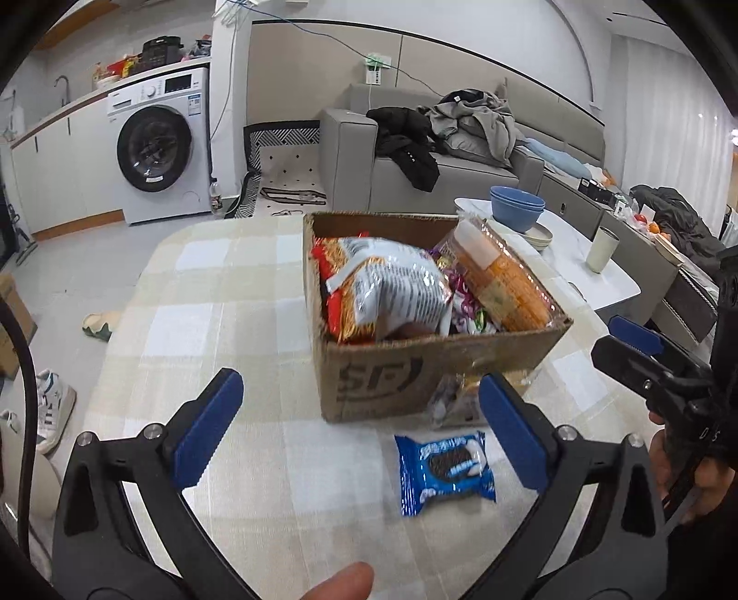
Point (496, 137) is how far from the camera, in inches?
72.7 inches

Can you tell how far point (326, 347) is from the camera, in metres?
0.185 metres

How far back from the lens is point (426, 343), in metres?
0.192 metres

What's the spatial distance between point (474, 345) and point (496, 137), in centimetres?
228.8 centimetres

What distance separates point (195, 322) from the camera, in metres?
0.342 metres

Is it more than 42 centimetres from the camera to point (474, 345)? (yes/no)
no

